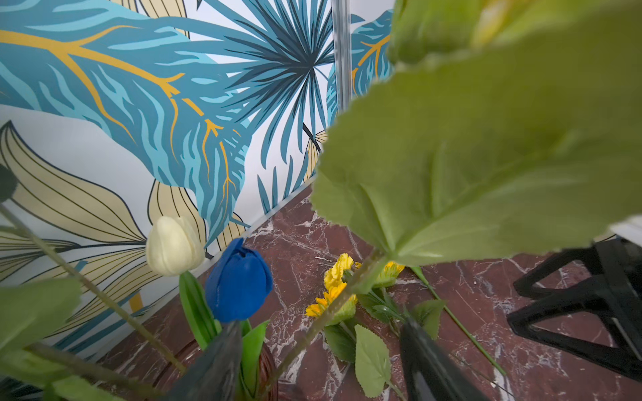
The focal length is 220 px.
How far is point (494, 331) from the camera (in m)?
0.359
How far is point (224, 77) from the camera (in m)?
0.435
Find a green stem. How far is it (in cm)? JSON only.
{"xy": [420, 273], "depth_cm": 42.8}
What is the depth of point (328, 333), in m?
0.364
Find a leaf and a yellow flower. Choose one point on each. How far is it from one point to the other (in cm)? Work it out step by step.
Leaf: at (373, 368), depth ≈ 31.2 cm
Yellow flower: at (333, 279), depth ≈ 38.5 cm
Difference in the image plane ≈ 10.5 cm
Depth difference = 38.5 - 31.2 = 7.3 cm
Total distance = sqrt(difference in the image plane^2 + depth difference^2) = sqrt(10.5^2 + 7.3^2) = 12.8 cm
